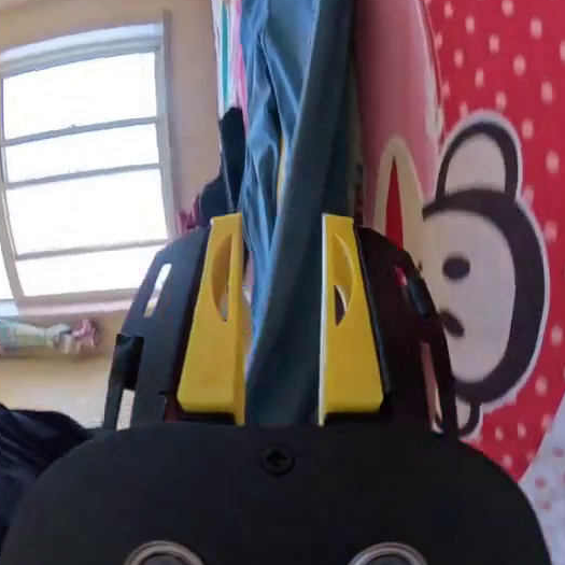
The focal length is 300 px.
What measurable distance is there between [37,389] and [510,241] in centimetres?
223.2

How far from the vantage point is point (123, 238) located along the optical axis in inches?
72.64

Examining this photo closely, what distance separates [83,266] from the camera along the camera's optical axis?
184.2 centimetres

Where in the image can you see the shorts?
(297,55)

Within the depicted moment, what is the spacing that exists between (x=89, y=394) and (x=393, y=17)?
202.1 cm

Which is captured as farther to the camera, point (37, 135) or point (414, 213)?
point (37, 135)

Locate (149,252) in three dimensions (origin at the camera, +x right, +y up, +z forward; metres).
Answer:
(-0.910, 0.183, 1.918)

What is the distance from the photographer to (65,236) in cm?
174.1

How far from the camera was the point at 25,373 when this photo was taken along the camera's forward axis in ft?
5.109

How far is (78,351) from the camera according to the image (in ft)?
5.609

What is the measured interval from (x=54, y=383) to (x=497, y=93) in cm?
223.6

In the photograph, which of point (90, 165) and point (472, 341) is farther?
point (90, 165)

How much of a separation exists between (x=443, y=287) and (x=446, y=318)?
1.8 cm

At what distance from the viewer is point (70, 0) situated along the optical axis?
97.5cm

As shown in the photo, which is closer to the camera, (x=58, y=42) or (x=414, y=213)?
(x=414, y=213)

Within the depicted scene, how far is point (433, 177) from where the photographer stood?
0.145 m

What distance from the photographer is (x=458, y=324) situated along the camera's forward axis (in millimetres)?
149

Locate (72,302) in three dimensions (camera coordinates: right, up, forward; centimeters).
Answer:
(-151.1, -20.5, 187.3)
